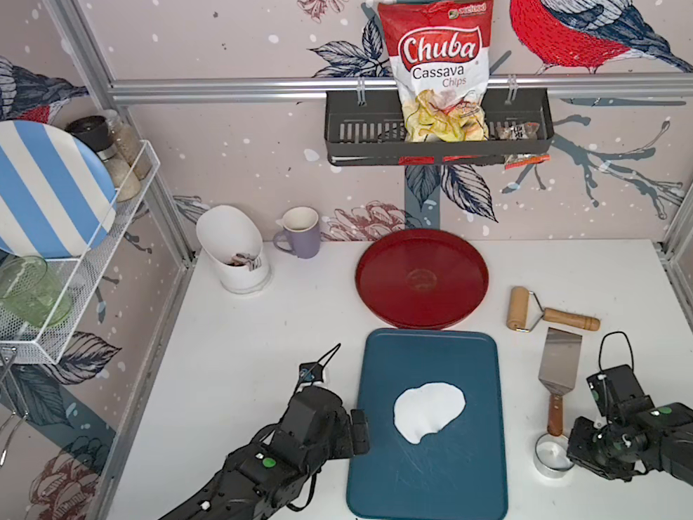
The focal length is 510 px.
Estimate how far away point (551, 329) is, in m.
1.083
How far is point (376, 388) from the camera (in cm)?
97.8
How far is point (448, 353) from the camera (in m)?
1.050
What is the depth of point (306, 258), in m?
1.211
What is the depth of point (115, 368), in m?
1.009
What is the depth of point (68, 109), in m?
0.876
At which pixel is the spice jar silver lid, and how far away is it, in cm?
(127, 144), 86.9 cm
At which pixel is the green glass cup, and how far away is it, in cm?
(26, 284), 71.9 cm
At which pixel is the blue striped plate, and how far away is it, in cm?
(38, 190), 74.8 cm
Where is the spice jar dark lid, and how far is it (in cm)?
(97, 133), 80.2 cm
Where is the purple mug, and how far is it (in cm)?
(300, 235), 116.4 cm
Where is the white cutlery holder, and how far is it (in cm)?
(232, 235), 109.9 cm
